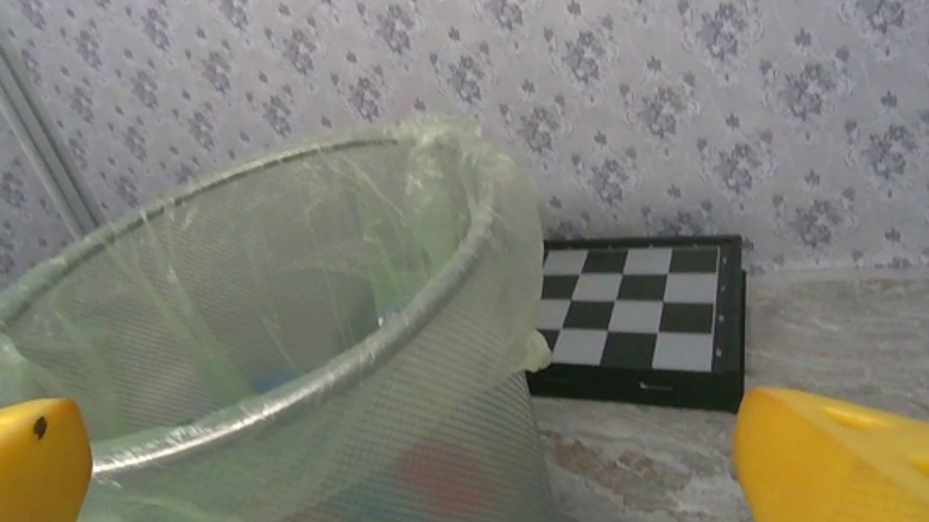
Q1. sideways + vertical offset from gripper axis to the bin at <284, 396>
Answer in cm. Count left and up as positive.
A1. [+4, -8]

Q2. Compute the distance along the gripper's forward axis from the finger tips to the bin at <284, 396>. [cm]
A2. 8

